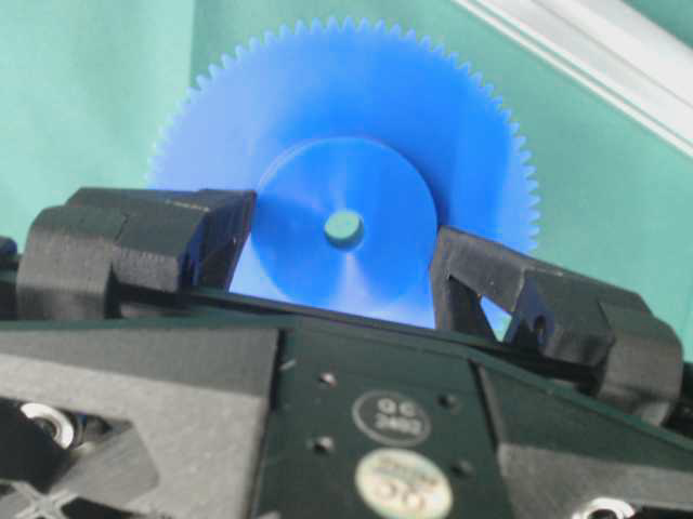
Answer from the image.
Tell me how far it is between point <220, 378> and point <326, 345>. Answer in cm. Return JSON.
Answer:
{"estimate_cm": 1.6}
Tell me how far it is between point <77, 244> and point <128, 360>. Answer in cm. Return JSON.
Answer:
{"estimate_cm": 2.9}
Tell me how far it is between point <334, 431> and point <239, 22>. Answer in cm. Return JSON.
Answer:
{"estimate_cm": 24.1}
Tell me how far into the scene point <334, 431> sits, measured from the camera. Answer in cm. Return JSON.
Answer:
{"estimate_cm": 8.6}
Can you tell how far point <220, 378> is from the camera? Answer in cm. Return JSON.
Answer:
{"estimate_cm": 9.3}
